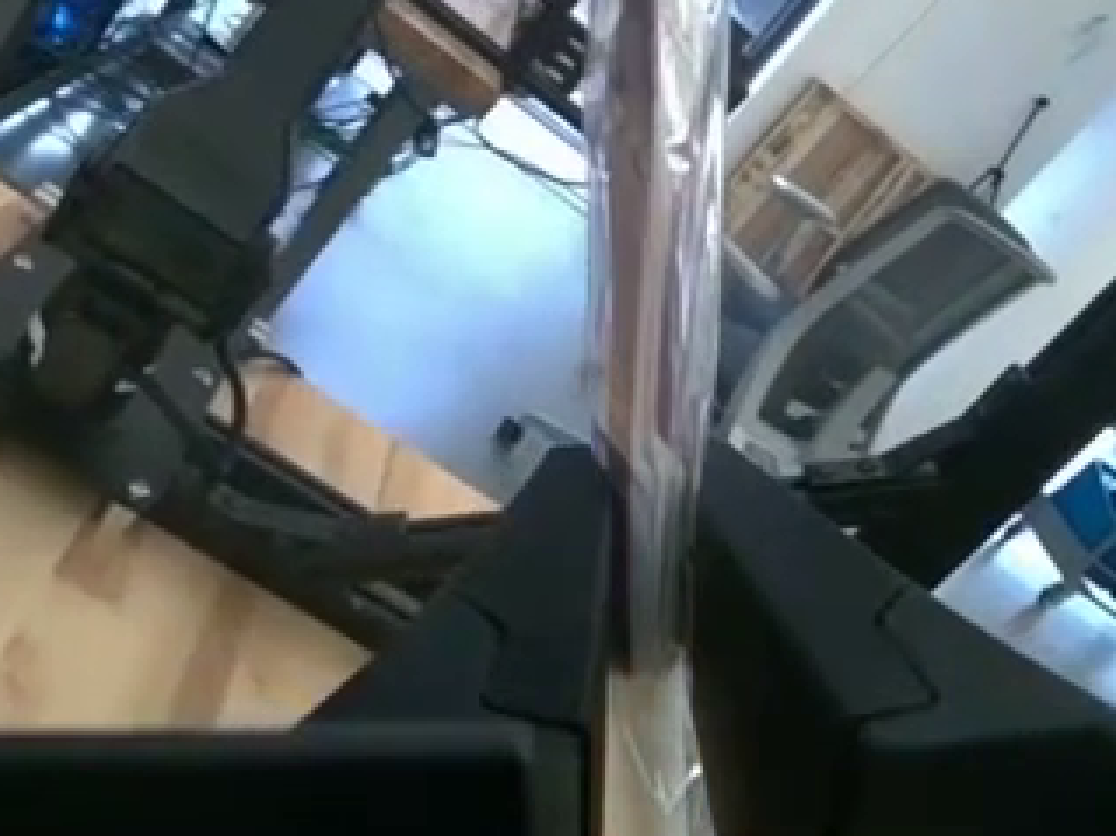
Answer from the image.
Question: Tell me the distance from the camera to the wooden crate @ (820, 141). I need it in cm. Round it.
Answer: 493 cm

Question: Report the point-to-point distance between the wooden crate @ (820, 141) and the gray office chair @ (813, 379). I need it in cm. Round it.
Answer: 276 cm

